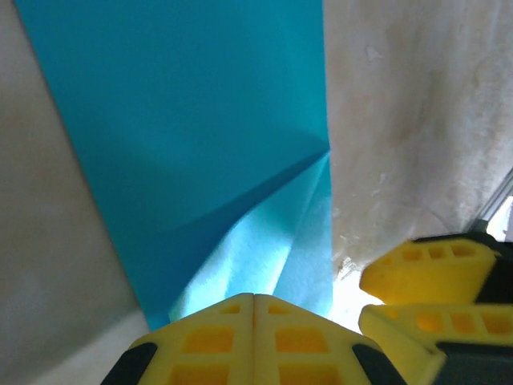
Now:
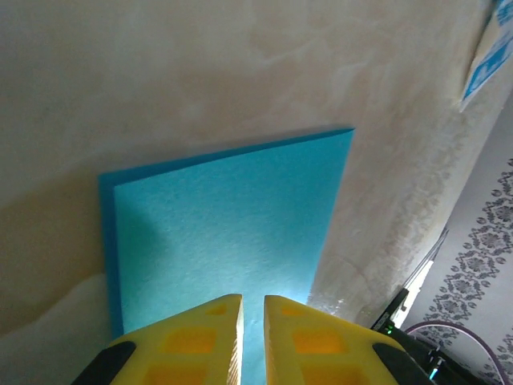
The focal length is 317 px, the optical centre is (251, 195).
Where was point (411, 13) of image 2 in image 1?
out of view
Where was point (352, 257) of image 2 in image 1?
[380, 100]
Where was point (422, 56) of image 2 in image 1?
out of view
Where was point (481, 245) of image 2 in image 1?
out of view
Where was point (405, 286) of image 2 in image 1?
[481, 217]
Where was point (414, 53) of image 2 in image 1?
out of view
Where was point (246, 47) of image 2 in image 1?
out of view
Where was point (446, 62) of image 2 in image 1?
out of view
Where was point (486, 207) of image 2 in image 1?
out of view
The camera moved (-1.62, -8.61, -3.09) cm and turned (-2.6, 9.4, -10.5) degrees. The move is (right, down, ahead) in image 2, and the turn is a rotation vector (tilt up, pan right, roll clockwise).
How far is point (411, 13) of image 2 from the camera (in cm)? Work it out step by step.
Match in image 1: out of view, so can't triangulate
Depth ≈ 12.0 cm
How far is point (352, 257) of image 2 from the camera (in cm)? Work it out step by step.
Match in image 1: (380, 100)
Lens distortion: small
Corrected for the turn = (380, 100) rotated by (2.6, -9.4, 10.5) degrees = (340, 109)
Shift in y = 109 - 257 = -148 px
Pixels from centre = 109 - 195 = -86 px
Depth = (focal length × move down - pixels from centre × move ahead) / shift = (317 × (-8.61) - (-86) × (-3.09)) / (-148) = (-2729.37 - 265.74) / (-148) = -2995.11 / (-148) = 20.2 cm
